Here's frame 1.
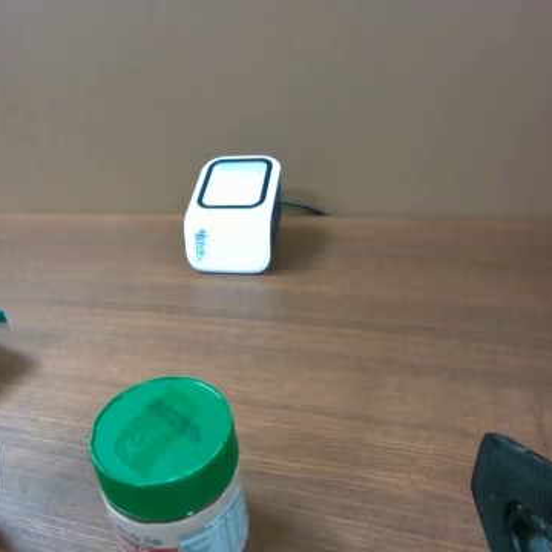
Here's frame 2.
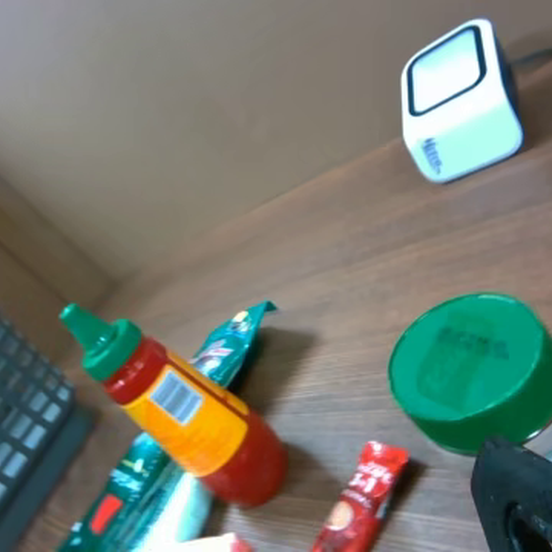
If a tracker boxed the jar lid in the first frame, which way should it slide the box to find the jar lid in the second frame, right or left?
Right.
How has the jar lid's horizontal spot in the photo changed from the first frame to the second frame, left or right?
Right.
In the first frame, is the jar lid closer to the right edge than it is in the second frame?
No.
